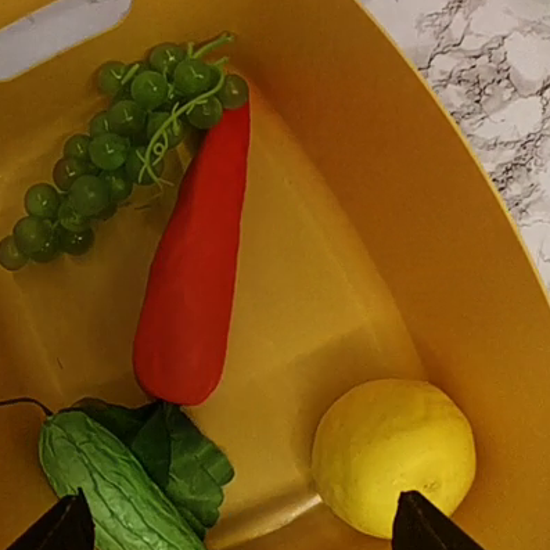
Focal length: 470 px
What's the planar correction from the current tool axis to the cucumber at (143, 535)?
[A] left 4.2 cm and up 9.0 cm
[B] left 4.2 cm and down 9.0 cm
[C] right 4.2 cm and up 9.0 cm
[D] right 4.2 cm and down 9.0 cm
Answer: B
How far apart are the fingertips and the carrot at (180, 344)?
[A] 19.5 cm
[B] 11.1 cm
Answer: B
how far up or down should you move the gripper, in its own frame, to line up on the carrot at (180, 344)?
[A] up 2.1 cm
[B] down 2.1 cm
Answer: B
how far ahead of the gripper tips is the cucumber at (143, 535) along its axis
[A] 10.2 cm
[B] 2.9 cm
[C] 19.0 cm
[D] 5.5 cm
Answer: D
